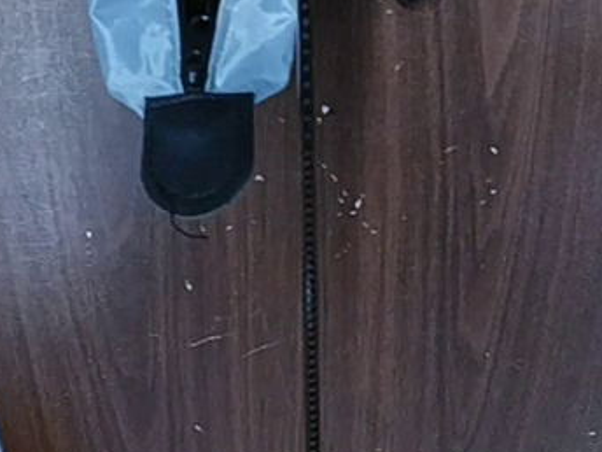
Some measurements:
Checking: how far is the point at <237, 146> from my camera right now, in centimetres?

15.3 centimetres

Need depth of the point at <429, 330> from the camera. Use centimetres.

31.9 centimetres

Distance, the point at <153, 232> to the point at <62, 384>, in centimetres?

10.4 centimetres

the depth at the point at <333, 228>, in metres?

0.291 metres

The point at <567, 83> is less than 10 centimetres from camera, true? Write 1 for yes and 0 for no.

0

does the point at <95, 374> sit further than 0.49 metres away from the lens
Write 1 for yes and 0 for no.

0

